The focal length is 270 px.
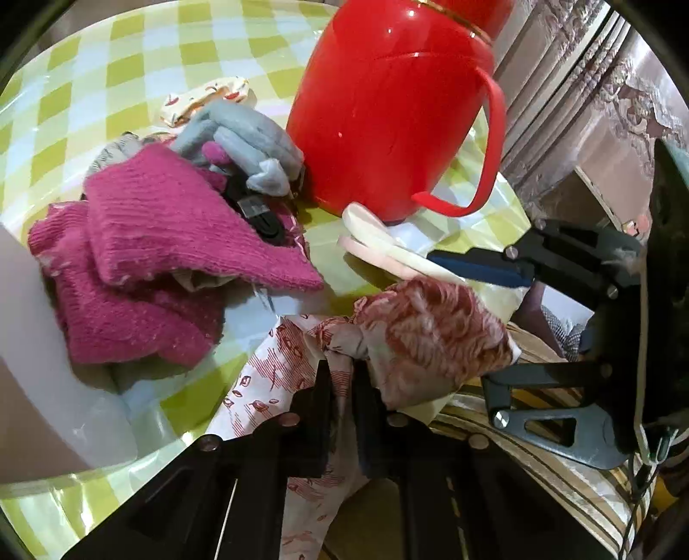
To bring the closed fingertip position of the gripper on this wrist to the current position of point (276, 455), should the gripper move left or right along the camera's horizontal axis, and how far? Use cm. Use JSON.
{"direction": "left", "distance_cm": 1.7}

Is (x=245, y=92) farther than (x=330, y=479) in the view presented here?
Yes

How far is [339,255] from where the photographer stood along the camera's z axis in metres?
0.180

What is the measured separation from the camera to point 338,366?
10.8cm

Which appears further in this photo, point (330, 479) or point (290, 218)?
point (290, 218)

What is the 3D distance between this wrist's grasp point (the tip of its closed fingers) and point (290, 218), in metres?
0.101

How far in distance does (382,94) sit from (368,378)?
5.93 inches

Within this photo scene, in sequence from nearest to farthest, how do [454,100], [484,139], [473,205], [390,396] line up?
[390,396] → [454,100] → [473,205] → [484,139]

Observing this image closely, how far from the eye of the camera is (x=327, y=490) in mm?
94

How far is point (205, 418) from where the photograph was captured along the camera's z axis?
0.110 m

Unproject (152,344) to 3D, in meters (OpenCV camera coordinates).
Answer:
(-0.078, 0.020, 0.088)

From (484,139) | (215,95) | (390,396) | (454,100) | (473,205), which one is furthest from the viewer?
(484,139)

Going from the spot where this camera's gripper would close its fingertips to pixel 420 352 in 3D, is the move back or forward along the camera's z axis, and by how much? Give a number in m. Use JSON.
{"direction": "back", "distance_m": 0.045}

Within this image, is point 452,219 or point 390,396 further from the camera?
point 452,219

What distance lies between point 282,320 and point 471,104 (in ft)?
0.574

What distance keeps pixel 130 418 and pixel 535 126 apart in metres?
1.916

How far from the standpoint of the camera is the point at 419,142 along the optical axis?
14.5 centimetres

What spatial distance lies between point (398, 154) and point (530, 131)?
1703 millimetres

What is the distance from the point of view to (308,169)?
0.180 metres

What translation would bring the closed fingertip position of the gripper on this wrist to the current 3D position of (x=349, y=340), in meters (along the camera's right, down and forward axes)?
(0.004, -0.017, -0.024)

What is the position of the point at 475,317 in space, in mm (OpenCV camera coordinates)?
(47, 7, 85)

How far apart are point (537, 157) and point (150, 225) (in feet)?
6.093

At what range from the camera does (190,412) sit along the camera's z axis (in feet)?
0.357

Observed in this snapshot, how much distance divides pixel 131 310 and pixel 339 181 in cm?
15.4

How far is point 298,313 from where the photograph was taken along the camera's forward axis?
15.2 cm

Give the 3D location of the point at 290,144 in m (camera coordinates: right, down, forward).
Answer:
(-0.029, -0.087, 0.133)

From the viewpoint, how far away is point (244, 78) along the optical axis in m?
0.257
